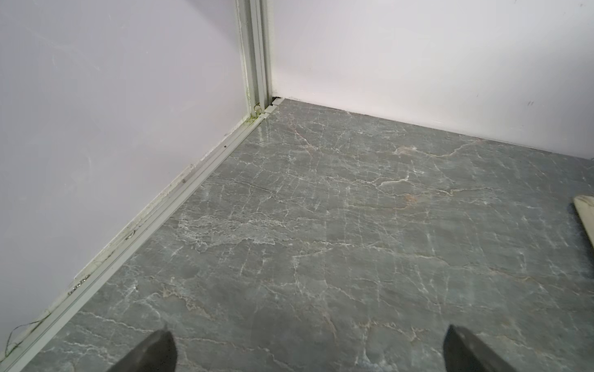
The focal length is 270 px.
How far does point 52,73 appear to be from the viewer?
0.729ft

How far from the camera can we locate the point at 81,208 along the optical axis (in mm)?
268

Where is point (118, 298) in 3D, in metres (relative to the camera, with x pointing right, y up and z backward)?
(-0.139, -0.082, -0.218)

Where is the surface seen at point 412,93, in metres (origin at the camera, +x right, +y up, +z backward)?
(0.172, 0.129, -0.408)

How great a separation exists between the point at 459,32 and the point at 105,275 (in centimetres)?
45.9

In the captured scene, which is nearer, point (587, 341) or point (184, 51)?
point (587, 341)

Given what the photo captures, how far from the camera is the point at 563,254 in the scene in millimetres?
238

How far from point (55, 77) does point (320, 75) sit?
33.2 cm

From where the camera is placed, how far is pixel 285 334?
0.20 m

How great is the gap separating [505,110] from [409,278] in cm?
29.8

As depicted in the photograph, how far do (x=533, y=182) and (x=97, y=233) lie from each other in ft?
1.57

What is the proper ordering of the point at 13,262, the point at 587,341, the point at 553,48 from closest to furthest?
the point at 587,341, the point at 13,262, the point at 553,48

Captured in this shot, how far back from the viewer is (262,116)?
423 millimetres

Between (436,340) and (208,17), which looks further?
(208,17)

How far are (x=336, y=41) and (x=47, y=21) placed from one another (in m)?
0.33

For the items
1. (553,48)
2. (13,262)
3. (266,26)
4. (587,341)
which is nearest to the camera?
(587,341)

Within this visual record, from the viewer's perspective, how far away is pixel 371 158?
342mm

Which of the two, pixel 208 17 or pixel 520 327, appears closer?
pixel 520 327

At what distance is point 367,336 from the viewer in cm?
19.3

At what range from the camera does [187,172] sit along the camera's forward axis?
387mm

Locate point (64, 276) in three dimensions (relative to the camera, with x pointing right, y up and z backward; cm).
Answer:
(-21.9, -8.0, -26.5)

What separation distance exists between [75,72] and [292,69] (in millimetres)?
299

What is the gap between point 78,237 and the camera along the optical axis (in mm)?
271
